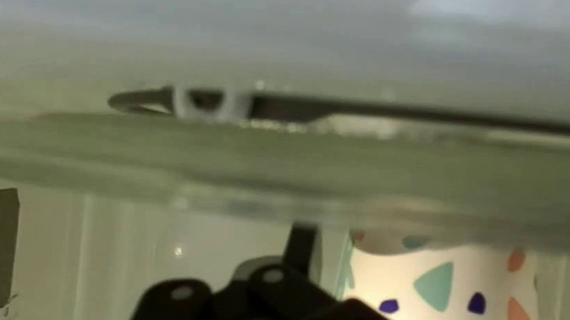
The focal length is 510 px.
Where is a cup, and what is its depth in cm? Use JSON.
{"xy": [441, 294], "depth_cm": 14.3}
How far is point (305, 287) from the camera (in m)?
0.110
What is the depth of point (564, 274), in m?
0.338
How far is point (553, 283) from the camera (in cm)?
34.5
